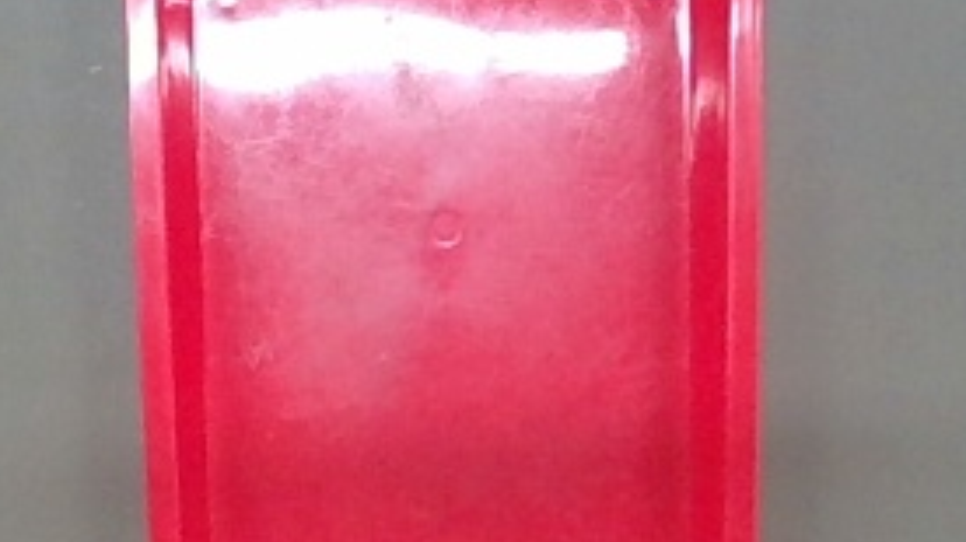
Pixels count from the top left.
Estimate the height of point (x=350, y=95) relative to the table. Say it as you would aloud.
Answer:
zero centimetres
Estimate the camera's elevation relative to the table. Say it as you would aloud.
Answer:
sixty centimetres
